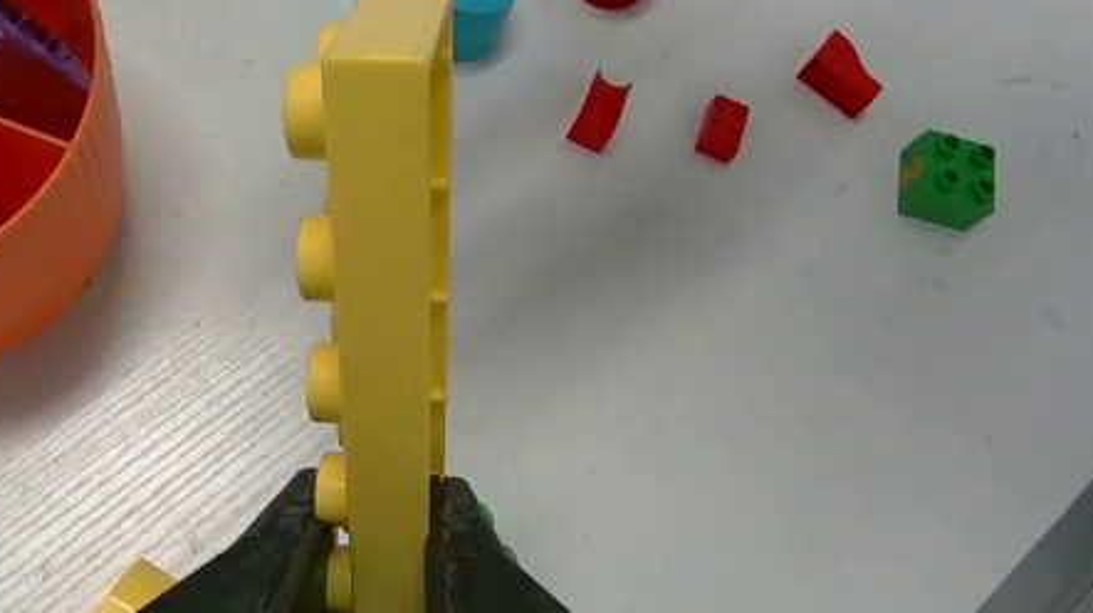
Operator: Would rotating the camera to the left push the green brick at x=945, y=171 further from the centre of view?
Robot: yes
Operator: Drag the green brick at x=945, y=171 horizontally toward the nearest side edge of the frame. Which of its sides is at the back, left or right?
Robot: left
